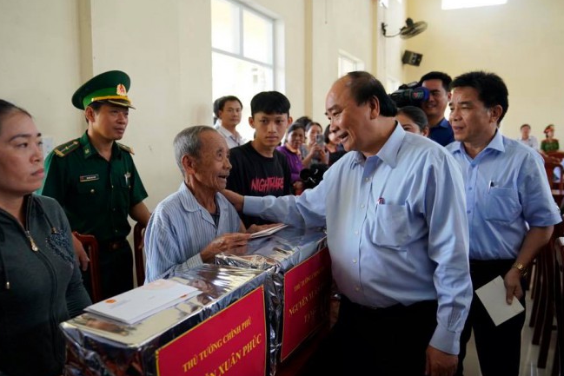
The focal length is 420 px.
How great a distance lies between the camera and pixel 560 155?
26.0 ft

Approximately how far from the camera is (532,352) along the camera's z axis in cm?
237

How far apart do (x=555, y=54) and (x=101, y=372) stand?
464 inches

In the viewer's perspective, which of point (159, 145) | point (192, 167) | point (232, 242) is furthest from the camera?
point (159, 145)

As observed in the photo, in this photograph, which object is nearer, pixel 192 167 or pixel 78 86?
pixel 192 167

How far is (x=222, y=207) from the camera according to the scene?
1.46 m

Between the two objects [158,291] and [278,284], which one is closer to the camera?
[158,291]

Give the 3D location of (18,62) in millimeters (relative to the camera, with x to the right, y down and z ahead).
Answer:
(-1215, -579, 1989)

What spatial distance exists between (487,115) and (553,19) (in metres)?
10.6

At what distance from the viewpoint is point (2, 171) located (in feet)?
3.08

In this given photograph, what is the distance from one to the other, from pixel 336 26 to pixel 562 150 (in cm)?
685

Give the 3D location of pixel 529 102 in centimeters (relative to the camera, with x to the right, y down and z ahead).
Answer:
(597, -205, 1002)

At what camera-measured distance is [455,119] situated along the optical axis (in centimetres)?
157

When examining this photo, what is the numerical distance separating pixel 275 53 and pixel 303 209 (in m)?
3.78

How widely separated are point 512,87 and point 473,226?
405 inches

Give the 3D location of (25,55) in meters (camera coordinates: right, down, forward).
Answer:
(-1.20, -0.62, 2.01)

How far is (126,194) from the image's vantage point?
6.83ft

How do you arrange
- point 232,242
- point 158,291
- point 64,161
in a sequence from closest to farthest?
1. point 158,291
2. point 232,242
3. point 64,161

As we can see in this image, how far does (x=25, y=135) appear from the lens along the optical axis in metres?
0.97

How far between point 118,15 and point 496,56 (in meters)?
10.2

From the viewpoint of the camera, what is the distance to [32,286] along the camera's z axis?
0.93 meters

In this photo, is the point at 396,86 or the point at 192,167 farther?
the point at 396,86

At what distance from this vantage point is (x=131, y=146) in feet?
8.70
